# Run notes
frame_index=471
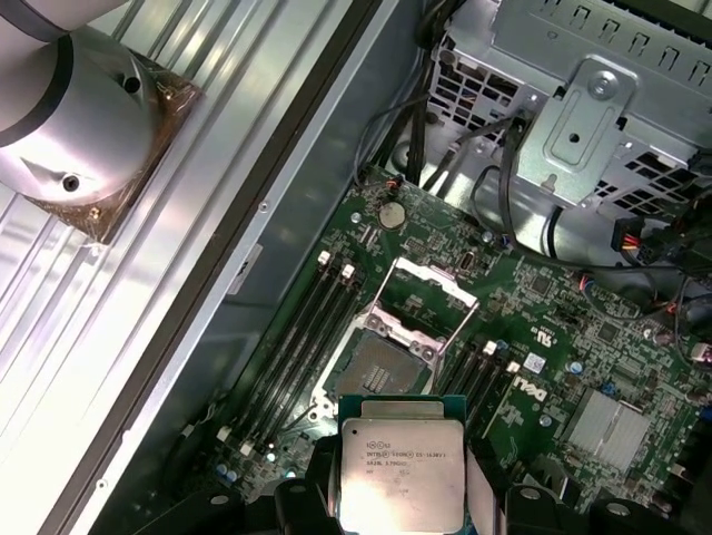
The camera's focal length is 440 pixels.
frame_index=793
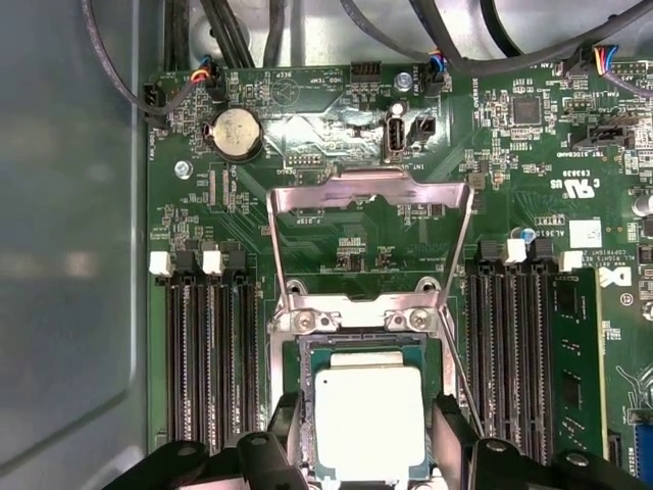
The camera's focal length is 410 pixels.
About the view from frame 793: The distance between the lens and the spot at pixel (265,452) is 9.8 cm.
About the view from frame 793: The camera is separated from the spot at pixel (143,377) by 16.6 cm.
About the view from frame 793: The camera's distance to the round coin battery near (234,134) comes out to 16.7 cm.
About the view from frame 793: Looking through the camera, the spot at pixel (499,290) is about 16.3 cm away.
